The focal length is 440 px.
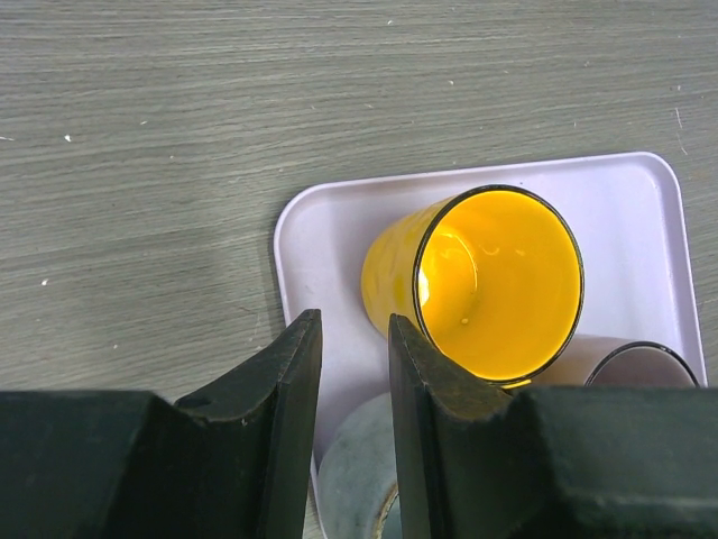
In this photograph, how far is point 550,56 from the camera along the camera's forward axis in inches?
12.25

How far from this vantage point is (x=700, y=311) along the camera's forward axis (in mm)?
352

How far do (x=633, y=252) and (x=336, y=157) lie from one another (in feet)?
0.775

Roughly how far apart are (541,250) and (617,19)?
0.240m

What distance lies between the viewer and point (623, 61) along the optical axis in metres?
0.333

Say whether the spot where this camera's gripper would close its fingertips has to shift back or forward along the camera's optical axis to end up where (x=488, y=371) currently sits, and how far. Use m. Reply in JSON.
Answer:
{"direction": "forward", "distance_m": 0.052}

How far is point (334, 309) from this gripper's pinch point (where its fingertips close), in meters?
0.107

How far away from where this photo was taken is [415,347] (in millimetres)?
107

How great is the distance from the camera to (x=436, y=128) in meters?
0.282

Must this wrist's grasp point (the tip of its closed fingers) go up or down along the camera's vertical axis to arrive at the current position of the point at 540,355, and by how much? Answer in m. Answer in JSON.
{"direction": "down", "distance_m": 0.022}

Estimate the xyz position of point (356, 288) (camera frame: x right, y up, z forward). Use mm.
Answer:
(-2, -10, 260)

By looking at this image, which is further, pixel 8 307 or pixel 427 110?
pixel 427 110

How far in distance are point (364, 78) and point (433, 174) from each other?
7.3 centimetres

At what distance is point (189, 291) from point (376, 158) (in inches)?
5.25

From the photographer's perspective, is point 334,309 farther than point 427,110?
No

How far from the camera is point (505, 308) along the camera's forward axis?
0.806 feet

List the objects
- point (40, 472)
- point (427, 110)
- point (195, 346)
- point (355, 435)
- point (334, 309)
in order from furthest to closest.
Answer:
point (427, 110) > point (334, 309) > point (195, 346) > point (355, 435) > point (40, 472)

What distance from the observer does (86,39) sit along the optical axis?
0.221m

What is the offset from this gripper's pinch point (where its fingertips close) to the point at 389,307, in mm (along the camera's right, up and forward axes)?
(17, 0, 61)

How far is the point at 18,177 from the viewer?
211 mm

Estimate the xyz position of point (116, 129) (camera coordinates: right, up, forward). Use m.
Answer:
(-0.125, 0.073, 0.225)

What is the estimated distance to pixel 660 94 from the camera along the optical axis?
34.4 centimetres

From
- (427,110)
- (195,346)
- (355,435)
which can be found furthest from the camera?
(427,110)

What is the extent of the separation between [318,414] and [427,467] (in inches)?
7.86

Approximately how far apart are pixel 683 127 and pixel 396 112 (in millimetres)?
252

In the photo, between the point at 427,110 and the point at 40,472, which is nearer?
the point at 40,472

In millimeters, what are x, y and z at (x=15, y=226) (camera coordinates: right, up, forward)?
(-167, 22, 210)
